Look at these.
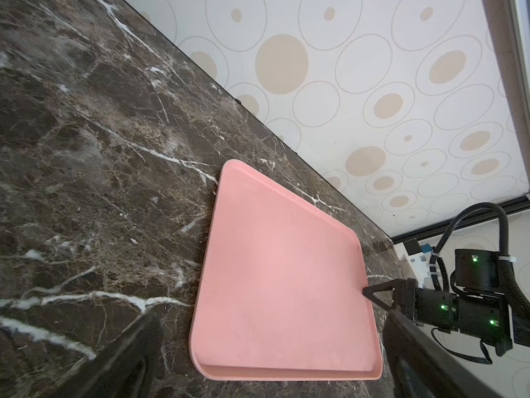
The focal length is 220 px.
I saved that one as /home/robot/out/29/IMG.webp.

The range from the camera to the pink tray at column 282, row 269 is 35.1 centimeters.
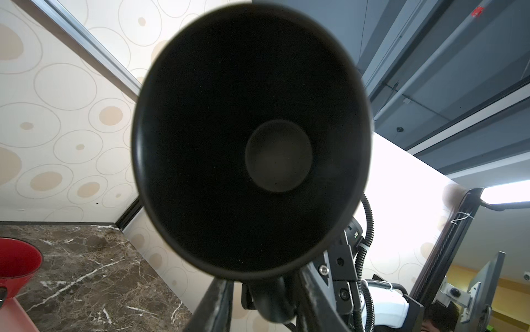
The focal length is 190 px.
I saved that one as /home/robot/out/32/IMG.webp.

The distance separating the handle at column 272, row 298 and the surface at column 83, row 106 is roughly 62.2 centimeters.
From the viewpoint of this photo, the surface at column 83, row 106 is 46.2 centimeters away.
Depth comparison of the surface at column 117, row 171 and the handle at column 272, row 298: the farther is the surface at column 117, row 171.
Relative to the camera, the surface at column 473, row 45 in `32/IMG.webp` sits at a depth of 187.2 centimeters.
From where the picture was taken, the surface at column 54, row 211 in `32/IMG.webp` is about 54.0 centimeters away.
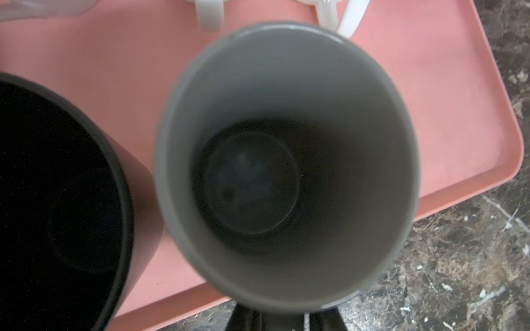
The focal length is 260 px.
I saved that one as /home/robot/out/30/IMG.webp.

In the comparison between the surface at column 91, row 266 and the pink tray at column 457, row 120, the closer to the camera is the surface at column 91, row 266.
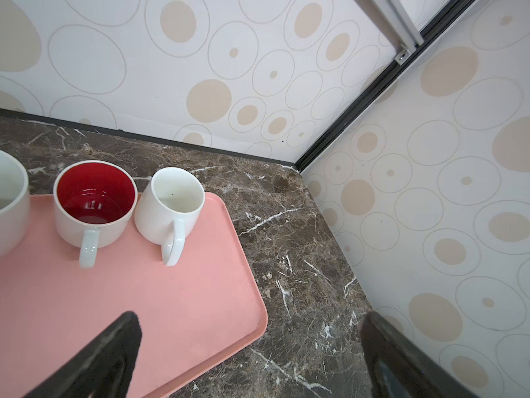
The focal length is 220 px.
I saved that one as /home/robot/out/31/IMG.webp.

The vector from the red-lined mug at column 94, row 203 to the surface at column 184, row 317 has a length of 19.8 centimeters.
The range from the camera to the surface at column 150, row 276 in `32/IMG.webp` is 61.2 centimeters.
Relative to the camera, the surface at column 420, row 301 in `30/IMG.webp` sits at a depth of 19.9 centimeters.
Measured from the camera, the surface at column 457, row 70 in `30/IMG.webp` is 22.3 centimeters away.
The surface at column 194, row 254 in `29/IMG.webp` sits 26.3 centimeters from the camera.
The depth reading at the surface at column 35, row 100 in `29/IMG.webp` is 21.5 centimeters.
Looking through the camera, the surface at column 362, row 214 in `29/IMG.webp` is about 70.8 centimeters away.
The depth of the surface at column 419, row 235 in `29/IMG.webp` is 81.9 centimeters.
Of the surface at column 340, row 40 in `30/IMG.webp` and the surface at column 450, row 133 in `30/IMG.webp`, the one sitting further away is the surface at column 450, row 133 in `30/IMG.webp`.
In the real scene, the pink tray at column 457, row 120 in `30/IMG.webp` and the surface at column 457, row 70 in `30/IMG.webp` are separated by 4.6 centimeters, point to point.
